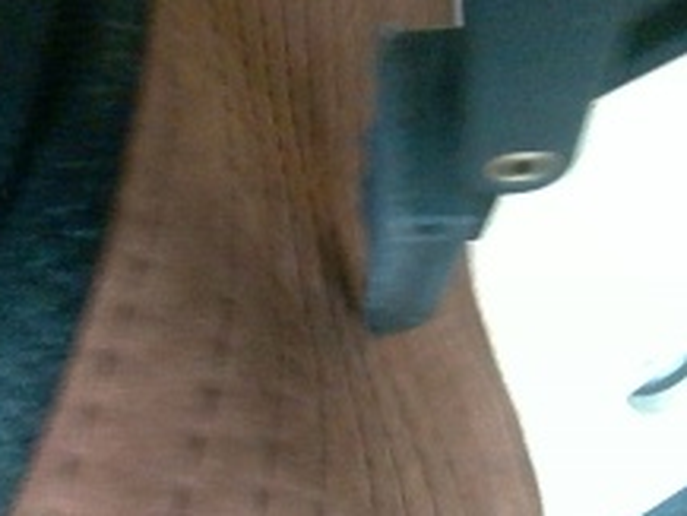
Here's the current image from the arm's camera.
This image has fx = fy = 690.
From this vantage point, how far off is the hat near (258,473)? 92 mm
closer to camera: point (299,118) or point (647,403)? point (299,118)
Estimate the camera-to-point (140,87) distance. 80 mm
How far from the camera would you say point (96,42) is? 80 mm
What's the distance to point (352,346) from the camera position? 97 mm
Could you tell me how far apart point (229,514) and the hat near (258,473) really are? 7 mm
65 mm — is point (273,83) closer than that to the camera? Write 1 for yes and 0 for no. 0
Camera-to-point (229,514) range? 88 mm
